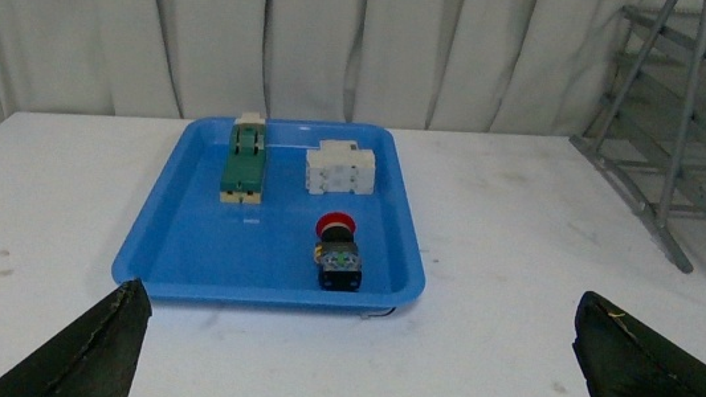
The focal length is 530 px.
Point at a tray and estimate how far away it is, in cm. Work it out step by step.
Position in the image: (195, 248)
Opposite edges: (144, 206), (411, 220)
Size in the image = sqrt((411 - 144)^2 + (220 - 206)^2) = 267 px
Real size: about 26.2 cm
Depth = focal length * real size / size in the image = 530 * 26.2 / 267 = 52.0 cm
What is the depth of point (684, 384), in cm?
7.4
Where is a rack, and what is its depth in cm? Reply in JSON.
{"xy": [643, 131], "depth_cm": 61.6}
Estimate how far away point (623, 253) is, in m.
0.528
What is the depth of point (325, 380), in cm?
39.0
